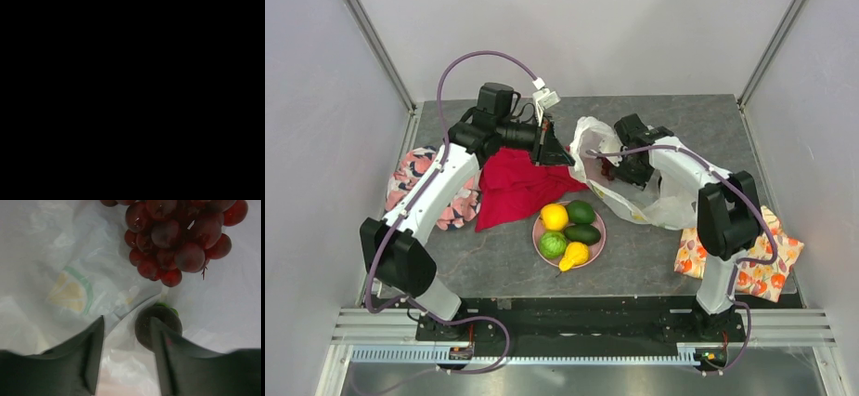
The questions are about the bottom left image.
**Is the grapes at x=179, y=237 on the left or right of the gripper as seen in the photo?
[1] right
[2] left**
[1] right

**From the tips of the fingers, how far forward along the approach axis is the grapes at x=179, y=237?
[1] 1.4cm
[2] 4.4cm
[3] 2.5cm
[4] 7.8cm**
[3] 2.5cm

